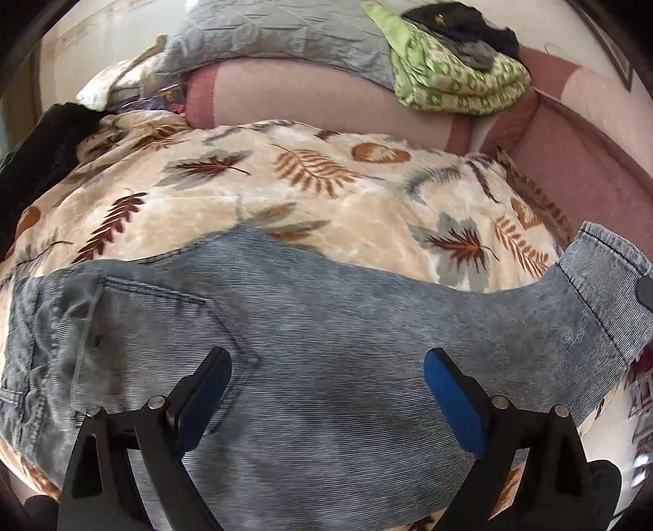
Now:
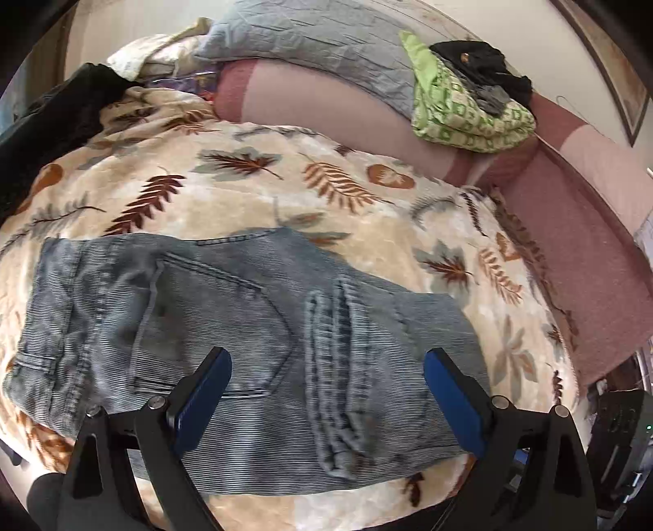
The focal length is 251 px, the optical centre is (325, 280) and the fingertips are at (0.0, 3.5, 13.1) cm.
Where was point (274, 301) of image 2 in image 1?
[221, 315]
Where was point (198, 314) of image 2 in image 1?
[135, 341]
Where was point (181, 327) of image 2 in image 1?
[117, 358]
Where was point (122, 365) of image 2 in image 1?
[65, 399]
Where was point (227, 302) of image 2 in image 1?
[167, 323]
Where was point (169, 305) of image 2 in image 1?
[105, 334]
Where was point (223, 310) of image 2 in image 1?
[161, 333]
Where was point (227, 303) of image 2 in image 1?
[166, 324]
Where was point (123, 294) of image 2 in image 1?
[66, 327]
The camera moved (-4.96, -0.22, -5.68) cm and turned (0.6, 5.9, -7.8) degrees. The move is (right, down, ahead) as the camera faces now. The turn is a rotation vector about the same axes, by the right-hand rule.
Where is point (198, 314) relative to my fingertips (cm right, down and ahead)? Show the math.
Same point in image 1: (135, 341)
Lens distortion: too large to triangulate
Depth by eye ≈ 17.2 cm
Right of the camera ≈ -9.6 cm
Down from the camera ≈ 2.6 cm
Offset = (right, down, depth) − fingertips = (-9.6, 2.6, 17.2) − (0.0, 3.5, 13.1) = (-9.6, -0.9, 4.1) cm
Between the fingers? no
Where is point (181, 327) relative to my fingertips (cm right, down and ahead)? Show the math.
Same point in image 1: (117, 358)
Lens distortion: too large to triangulate
Depth by eye ≈ 15.8 cm
Right of the camera ≈ -10.4 cm
Down from the camera ≈ 3.4 cm
Offset = (right, down, depth) − fingertips = (-10.4, 3.4, 15.8) − (0.0, 3.5, 13.1) = (-10.4, -0.1, 2.7) cm
Between the fingers? no
